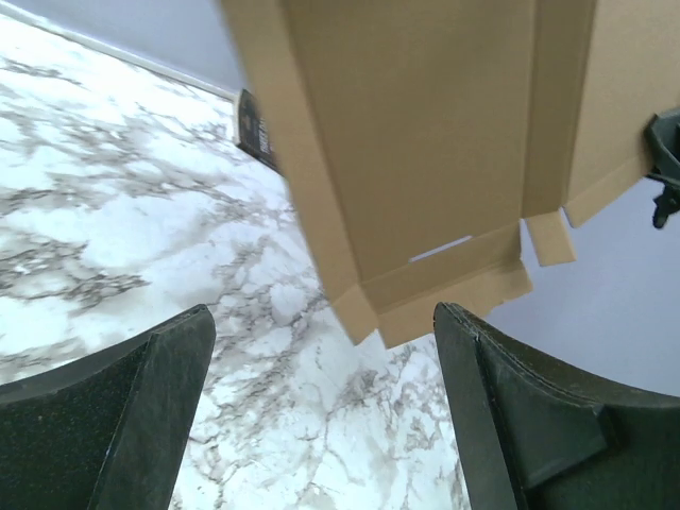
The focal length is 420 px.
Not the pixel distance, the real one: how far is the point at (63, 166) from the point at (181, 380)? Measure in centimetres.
about 33.8 centimetres
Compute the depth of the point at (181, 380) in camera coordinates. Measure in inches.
about 4.7 inches
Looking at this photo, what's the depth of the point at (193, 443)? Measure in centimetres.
about 30.6 centimetres
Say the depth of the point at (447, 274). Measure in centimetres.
about 30.7 centimetres
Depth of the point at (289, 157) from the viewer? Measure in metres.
about 0.217 metres
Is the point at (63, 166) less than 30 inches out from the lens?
yes
